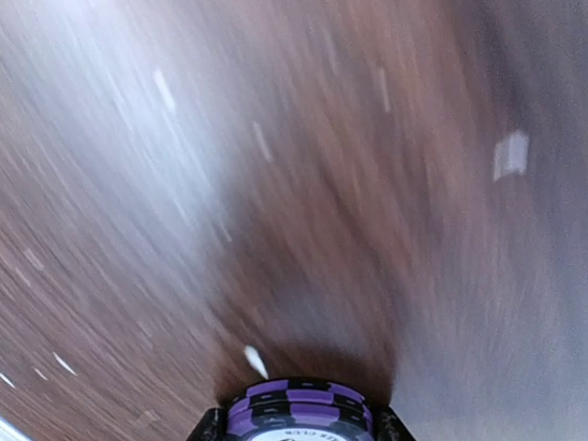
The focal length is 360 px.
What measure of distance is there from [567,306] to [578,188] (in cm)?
3.2

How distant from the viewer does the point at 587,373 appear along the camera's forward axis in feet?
0.264

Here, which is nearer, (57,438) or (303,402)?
(303,402)

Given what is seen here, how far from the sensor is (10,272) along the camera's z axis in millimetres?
74

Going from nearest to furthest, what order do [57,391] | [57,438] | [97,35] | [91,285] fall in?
[97,35] < [91,285] < [57,391] < [57,438]

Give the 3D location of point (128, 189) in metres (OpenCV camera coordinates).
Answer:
(-0.029, -0.006, 0.060)

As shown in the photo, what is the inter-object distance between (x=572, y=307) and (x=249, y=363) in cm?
7.9

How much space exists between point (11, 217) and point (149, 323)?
4.1cm

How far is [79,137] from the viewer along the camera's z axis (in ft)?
0.181

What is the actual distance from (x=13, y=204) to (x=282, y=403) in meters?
0.076

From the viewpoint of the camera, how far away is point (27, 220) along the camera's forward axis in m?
0.065

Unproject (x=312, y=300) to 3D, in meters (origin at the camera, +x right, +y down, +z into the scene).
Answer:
(0.004, 0.016, 0.069)

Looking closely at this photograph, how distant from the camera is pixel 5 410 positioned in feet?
0.419

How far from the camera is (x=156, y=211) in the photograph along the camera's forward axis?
6.2 cm

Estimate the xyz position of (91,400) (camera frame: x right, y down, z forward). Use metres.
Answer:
(-0.070, 0.062, 0.102)

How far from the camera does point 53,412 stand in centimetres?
11.5

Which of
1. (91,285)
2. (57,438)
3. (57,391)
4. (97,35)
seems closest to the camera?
(97,35)

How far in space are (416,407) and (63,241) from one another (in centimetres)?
9.8

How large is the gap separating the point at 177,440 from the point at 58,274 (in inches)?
3.02

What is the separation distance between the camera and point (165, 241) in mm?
65

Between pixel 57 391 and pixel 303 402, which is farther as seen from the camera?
pixel 57 391

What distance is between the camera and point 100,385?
3.75 inches
